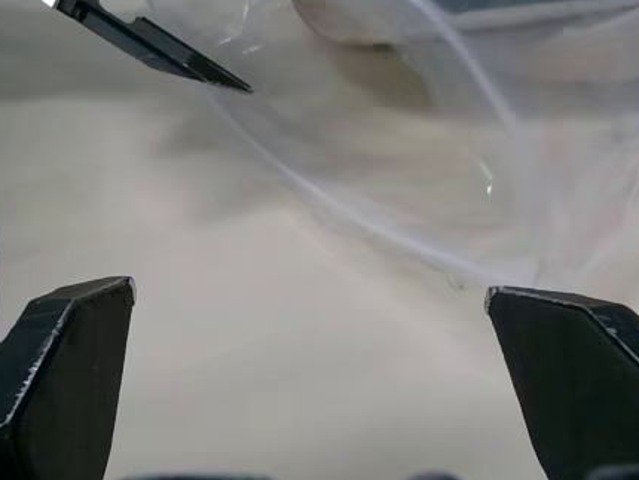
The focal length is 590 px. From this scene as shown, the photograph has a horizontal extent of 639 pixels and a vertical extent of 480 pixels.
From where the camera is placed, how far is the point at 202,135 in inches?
10.56

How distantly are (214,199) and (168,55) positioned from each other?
6.0 centimetres

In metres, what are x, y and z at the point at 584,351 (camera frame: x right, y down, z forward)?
(0.033, 0.014, 0.076)

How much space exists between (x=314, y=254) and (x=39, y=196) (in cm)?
12.5

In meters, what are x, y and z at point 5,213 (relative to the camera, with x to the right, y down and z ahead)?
(-0.134, -0.012, 0.241)

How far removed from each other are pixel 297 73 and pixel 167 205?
9.4cm

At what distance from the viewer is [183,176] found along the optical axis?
0.836ft

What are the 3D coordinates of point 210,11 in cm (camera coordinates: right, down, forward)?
(-5.9, -12.2, 31.6)

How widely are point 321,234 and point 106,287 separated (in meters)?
0.151

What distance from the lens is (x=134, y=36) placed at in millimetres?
222

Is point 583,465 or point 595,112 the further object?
point 595,112

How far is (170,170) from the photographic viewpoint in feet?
0.843

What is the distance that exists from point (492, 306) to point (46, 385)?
74mm

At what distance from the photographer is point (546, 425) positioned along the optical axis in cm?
8.6

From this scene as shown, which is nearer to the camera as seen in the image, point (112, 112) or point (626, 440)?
point (626, 440)

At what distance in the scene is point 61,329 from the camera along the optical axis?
0.066 m

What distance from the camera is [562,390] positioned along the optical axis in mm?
82

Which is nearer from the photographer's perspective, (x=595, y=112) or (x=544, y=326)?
(x=544, y=326)

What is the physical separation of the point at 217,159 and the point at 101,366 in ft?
0.619

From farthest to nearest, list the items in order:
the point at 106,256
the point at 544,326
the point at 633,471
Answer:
the point at 106,256
the point at 544,326
the point at 633,471

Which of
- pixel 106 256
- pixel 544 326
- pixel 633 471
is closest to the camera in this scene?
pixel 633 471

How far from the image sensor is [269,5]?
1.031ft

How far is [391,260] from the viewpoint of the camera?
0.224 meters
